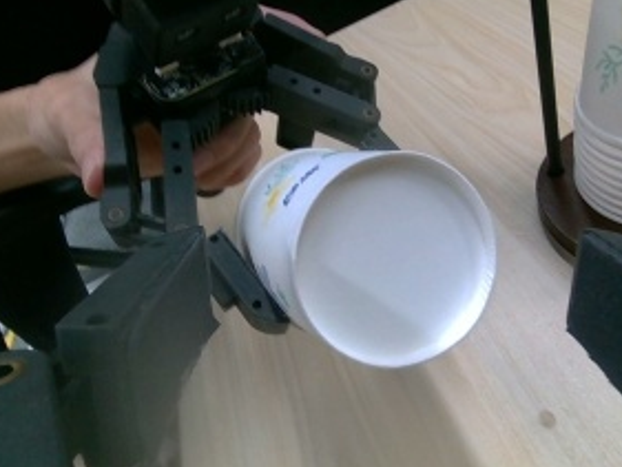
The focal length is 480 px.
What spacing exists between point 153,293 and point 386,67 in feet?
1.191

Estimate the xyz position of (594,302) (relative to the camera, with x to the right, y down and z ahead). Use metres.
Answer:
(0.054, 0.013, 0.087)

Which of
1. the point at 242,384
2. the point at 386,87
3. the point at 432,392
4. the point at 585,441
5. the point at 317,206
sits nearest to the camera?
the point at 317,206

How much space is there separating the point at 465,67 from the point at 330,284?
294 millimetres

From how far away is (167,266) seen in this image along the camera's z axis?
0.083 metres

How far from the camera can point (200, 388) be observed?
24.9cm

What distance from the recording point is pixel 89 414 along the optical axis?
67 millimetres

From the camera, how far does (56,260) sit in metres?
0.434

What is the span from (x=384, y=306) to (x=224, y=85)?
0.373 ft

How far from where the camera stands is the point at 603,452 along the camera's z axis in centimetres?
16.2

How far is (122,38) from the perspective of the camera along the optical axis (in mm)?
186

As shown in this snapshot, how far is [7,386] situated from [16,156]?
11.37 inches

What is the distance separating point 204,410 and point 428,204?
17.1 cm

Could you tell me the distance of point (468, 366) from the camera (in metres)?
0.202

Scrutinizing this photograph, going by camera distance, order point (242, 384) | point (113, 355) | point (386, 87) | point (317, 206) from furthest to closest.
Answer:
point (386, 87) → point (242, 384) → point (317, 206) → point (113, 355)

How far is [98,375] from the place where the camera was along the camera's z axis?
0.066 m

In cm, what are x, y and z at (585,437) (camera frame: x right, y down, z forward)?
(9.9, 7.4, 16.7)

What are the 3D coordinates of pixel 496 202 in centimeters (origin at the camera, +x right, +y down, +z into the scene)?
(10.1, -1.7, 25.5)

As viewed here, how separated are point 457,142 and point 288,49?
14.3 cm

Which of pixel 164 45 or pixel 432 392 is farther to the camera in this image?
pixel 432 392

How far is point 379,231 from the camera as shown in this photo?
0.119 metres

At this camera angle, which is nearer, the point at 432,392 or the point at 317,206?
the point at 317,206

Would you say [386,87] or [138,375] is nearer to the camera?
[138,375]
